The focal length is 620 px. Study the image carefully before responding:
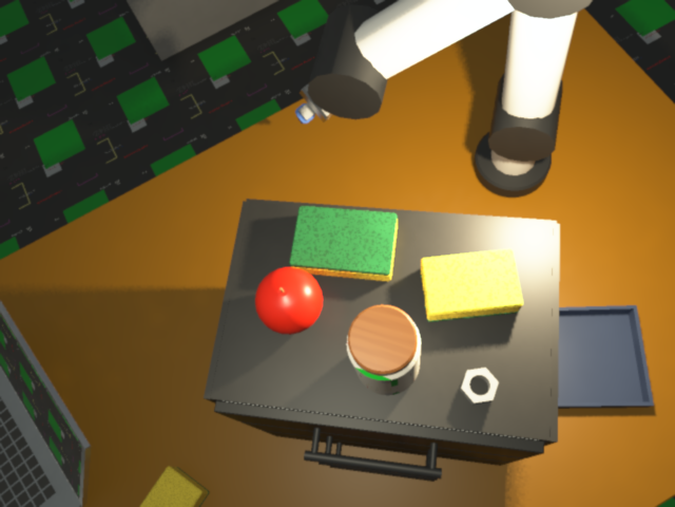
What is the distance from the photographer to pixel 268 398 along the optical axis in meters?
0.65

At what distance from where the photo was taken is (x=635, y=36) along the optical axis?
7.066ft

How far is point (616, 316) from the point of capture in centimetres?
98.1

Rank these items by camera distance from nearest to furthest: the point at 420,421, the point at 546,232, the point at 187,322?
the point at 420,421, the point at 546,232, the point at 187,322

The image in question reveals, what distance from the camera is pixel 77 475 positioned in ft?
2.96

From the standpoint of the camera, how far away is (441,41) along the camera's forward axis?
729 mm

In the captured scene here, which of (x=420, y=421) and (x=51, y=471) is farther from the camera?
(x=51, y=471)

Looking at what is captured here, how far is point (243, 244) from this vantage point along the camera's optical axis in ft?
2.36

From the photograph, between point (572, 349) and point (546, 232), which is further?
point (572, 349)

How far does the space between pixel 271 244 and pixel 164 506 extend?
0.47 m

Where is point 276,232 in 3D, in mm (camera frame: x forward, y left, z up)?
(719, 70, 24)

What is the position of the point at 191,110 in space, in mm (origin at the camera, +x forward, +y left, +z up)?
(2254, 530, 518)

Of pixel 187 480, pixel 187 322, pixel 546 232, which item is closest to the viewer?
pixel 546 232

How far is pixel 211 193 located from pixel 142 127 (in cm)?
125.3

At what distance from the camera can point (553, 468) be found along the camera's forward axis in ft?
3.00

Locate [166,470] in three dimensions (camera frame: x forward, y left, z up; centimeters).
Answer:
(93.9, 25.9, -32.7)

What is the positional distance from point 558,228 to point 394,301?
0.20 meters

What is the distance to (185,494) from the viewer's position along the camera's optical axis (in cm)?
92.3

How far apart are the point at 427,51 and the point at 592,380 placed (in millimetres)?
559

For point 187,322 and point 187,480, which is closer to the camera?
point 187,480

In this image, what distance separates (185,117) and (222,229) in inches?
49.70

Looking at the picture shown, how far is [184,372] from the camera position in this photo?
3.382ft

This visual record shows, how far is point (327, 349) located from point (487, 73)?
73.2 centimetres
